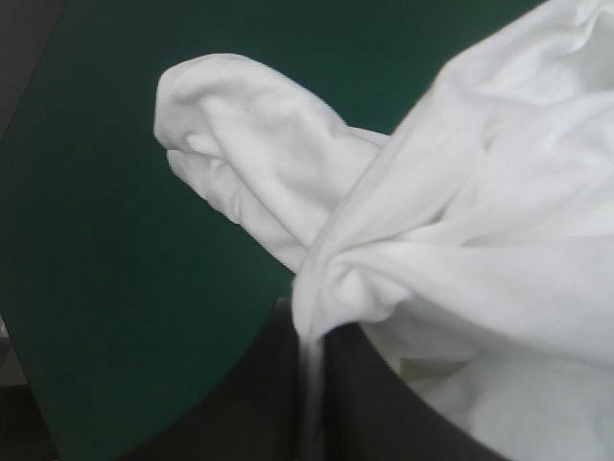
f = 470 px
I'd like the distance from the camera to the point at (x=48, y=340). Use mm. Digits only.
491

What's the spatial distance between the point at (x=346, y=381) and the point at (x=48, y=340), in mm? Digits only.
502

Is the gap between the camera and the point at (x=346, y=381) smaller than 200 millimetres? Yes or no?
Yes

